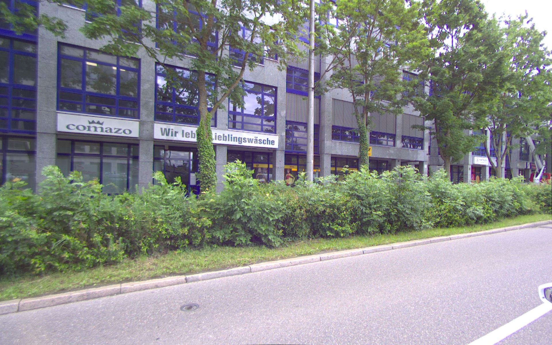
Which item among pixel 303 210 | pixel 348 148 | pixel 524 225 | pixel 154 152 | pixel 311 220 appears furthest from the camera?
pixel 348 148

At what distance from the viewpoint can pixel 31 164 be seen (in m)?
13.5

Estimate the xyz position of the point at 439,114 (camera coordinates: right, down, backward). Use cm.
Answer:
(983, -354, -1728)

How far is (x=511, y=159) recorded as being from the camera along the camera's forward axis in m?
34.7

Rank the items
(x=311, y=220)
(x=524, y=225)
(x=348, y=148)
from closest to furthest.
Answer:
(x=311, y=220) < (x=524, y=225) < (x=348, y=148)

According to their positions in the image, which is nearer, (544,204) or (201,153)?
(201,153)

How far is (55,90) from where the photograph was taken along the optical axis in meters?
11.8

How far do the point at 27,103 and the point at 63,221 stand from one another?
1102cm

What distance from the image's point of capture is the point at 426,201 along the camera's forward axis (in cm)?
882

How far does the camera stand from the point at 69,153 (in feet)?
46.3

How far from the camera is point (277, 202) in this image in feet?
19.6

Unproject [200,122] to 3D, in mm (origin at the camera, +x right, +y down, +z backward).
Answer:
(-2912, -1870, -10664)

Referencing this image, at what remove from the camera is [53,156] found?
1178 cm

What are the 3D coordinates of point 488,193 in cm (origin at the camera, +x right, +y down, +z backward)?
(781, 66, -1051)

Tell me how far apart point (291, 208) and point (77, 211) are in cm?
406

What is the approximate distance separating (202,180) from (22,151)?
9723 mm

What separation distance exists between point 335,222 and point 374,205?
3.62 feet

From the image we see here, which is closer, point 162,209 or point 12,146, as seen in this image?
point 162,209

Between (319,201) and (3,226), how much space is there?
547cm

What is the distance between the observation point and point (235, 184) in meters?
5.44

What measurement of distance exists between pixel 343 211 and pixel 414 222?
234cm

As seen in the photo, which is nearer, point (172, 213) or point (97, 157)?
point (172, 213)

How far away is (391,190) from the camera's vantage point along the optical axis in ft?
26.2
